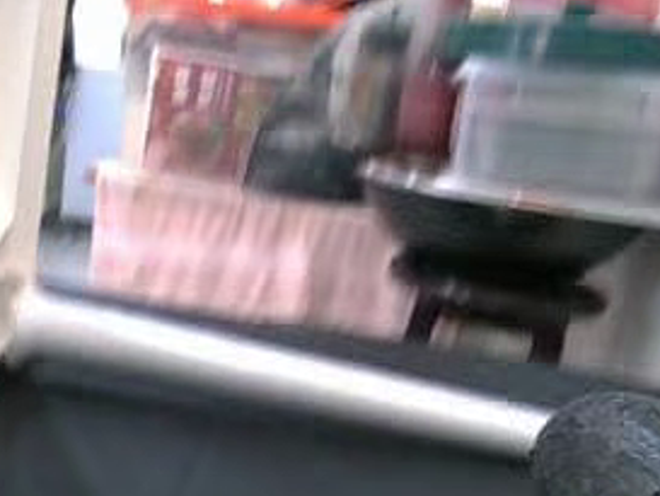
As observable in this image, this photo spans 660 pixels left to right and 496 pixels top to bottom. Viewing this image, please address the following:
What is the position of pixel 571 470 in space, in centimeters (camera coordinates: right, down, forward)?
(2.2, 2.1, 9.4)

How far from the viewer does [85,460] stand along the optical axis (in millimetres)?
503

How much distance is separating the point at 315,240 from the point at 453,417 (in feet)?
2.902

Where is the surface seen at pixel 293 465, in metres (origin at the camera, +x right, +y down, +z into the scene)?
(-0.020, 0.123, 0.552)

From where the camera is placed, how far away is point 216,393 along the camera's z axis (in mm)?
602

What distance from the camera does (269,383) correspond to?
594 millimetres

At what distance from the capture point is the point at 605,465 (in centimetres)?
8.9

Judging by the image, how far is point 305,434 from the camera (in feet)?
1.947

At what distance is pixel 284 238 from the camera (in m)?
1.476

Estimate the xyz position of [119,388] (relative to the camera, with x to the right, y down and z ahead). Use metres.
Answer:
(-0.132, 0.088, 0.604)

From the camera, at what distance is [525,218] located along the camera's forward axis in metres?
1.110

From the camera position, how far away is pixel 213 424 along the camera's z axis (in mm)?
580

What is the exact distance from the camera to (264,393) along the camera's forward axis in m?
0.596
